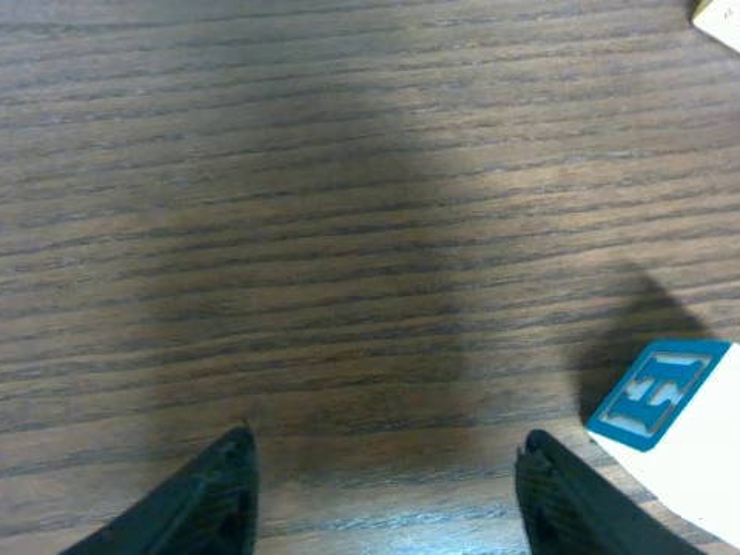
Prompt: From the camera, how far is pixel <608, 96>?
Response: 13.8 cm

Prompt: Guess how far pixel <62, 309> is from the lens.
Response: 12.4 cm

Prompt: Find the distance between pixel <248, 492> and pixel <11, 167>.
Response: 10.3 cm

Prompt: Quick one: depth of pixel <423, 295>?
Response: 12.7 cm

